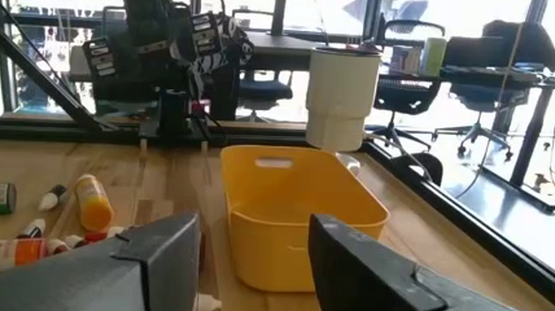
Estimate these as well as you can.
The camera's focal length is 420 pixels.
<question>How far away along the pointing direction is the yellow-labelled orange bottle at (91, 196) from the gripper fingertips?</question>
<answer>Around 32.6 centimeters forward.</answer>
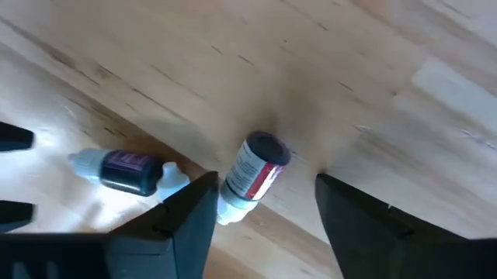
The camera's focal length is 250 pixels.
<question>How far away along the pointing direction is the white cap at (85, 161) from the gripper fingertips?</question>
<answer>Around 1.3 centimeters forward.</answer>
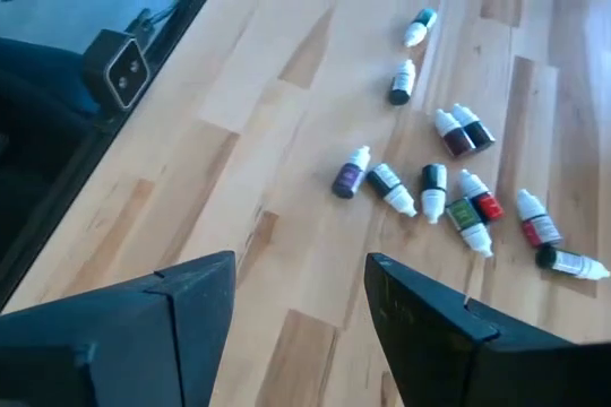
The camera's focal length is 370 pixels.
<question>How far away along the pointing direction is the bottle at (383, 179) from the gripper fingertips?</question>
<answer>Around 18.2 centimeters forward.</answer>
